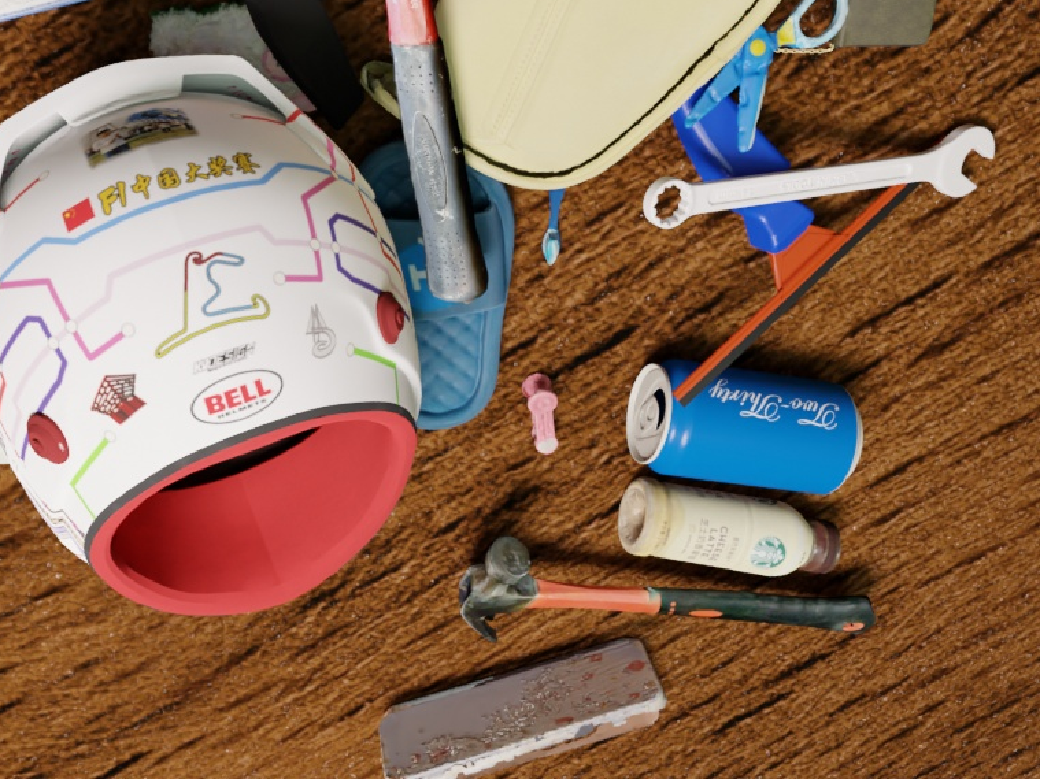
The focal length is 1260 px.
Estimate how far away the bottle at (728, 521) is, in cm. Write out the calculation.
Edge pixels: (619, 512), (839, 552)
True span parallel to the image plane: about 16.5 cm
Apparent span = sqrt((839 - 619)^2 + (552 - 512)^2) = 224 px
Depth = focal length * true span / apparent span = 1260 * 16.5 / 224 = 92.8 cm
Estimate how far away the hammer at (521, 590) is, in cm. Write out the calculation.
Edge pixels: (459, 609), (867, 598)
True span parallel to the image plane: about 30.2 cm
Apparent span = sqrt((867 - 459)^2 + (609 - 598)^2) = 408 px
Depth = focal length * true span / apparent span = 1260 * 30.2 / 408 = 93.3 cm
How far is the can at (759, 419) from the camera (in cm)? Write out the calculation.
Edge pixels: (627, 411), (863, 444)
True span parallel to the image plane: about 16.4 cm
Apparent span = sqrt((863 - 627)^2 + (444 - 411)^2) = 238 px
Depth = focal length * true span / apparent span = 1260 * 16.4 / 238 = 86.8 cm
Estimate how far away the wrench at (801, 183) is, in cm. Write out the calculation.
Edge pixels: (644, 216), (995, 156)
True span parallel to the image plane: about 22.0 cm
Apparent span = sqrt((995 - 644)^2 + (216 - 156)^2) = 356 px
Depth = focal length * true span / apparent span = 1260 * 22.0 / 356 = 77.9 cm
